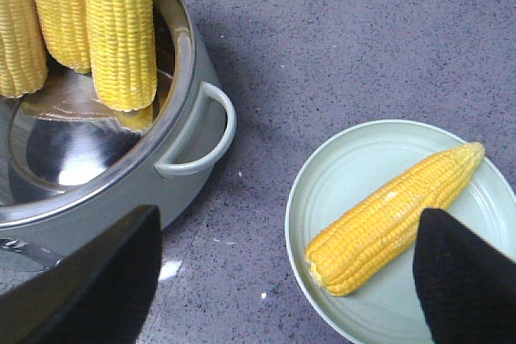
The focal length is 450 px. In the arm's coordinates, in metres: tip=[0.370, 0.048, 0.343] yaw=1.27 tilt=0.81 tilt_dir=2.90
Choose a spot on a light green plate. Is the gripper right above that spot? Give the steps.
Light green plate: pixel (379, 317)
Going straight down, the gripper lands at: (303, 308)
Gap right in the image ≈ 0.059 m
Gap up in the image ≈ -0.006 m
Image right, in the arm's axes = (cos(yaw), sin(yaw)) = (cos(1.27), sin(1.27)) = (0.296, 0.955)
Image up, in the arm's axes = (-sin(yaw), cos(yaw)) = (-0.955, 0.296)
Move = gap right * image right + gap up * image up = 0.059 * (0.296, 0.955) + (-0.006) * (-0.955, 0.296) = (0.023, 0.055) m
Target = tip + move = (0.370, 0.048) + (0.023, 0.055) = (0.393, 0.103) m
Length of the move = sqrt(0.023^2 + 0.055^2) = 0.060 m
Lined up (within 0.02 m)? 0.060 >= 0.02, so no
